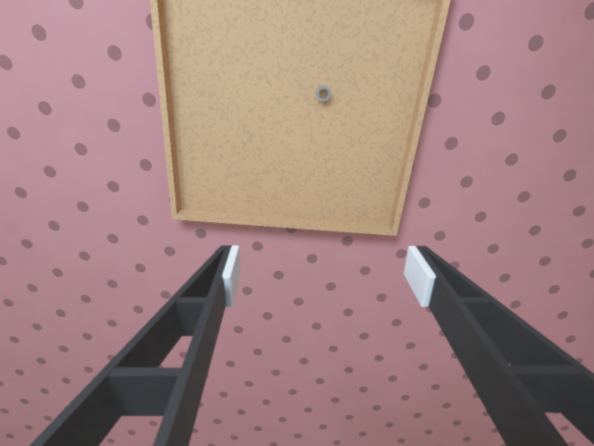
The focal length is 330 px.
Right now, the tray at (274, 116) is 17 cm from the gripper tips.
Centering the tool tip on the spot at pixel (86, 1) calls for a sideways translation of 14 cm to the left.
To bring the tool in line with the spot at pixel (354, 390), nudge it right.
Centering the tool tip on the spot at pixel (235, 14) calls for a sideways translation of 5 cm to the left.
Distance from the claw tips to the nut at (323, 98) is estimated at 17 cm.
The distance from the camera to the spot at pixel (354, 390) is 38 cm.
